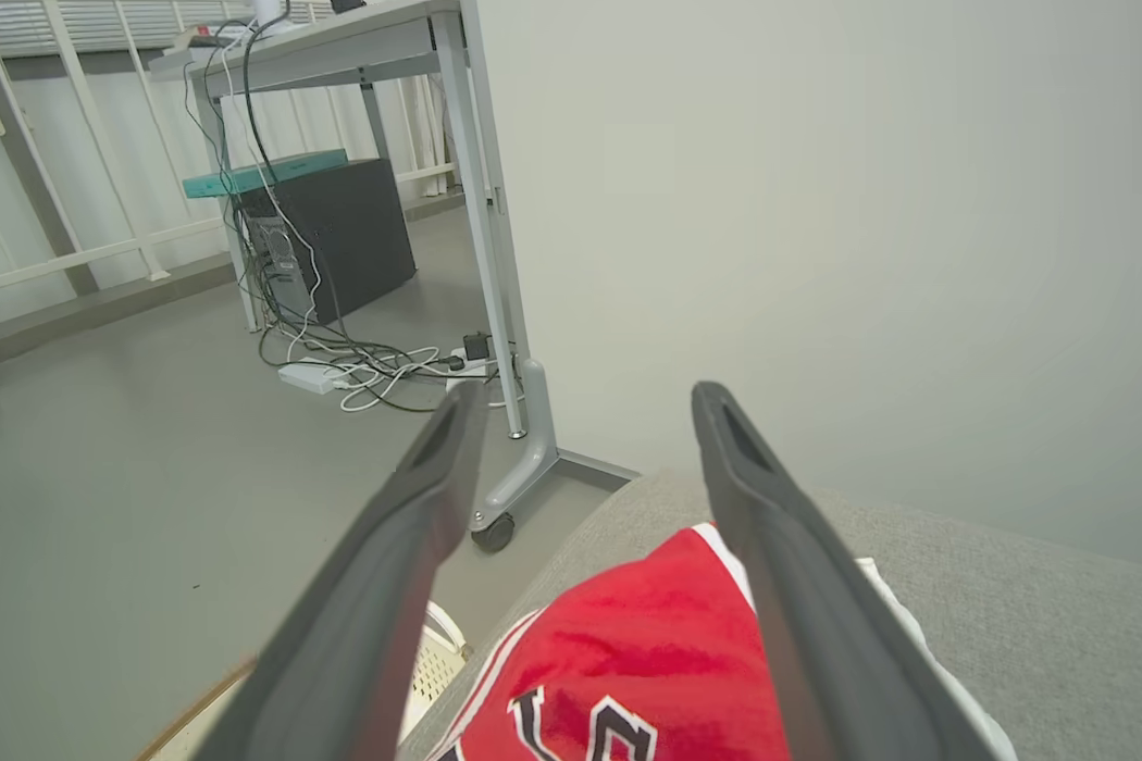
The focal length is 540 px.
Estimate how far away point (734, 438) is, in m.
0.09
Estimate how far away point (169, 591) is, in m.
0.81
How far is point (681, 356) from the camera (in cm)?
70.6
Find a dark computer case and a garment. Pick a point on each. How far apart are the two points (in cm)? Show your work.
Dark computer case: at (340, 203), depth ≈ 165.7 cm
Garment: at (621, 682), depth ≈ 18.2 cm
Gap in the image plane ≈ 102.3 cm
Depth gap = 165.7 − 18.2 = 147.5 cm
Distance = √(gap in the image plane² + depth gap²) = √(102.3² + 147.5²) = 179.5 cm
